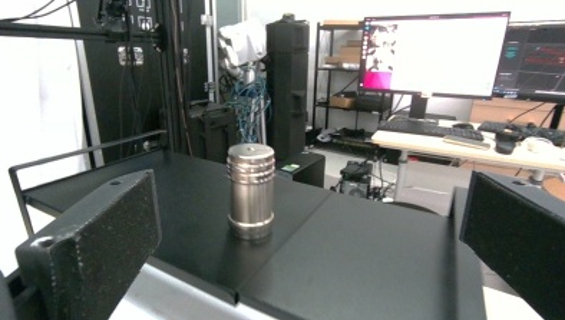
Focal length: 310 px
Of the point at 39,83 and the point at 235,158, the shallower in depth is the point at 235,158.
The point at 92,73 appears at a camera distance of 1.75 meters.
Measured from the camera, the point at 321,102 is 3.20 meters away.
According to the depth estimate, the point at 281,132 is 2.54 meters from the camera.
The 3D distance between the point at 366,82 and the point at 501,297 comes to 1.34 meters.
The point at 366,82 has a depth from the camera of 1.61 meters.
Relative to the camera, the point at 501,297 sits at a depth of 0.42 meters.
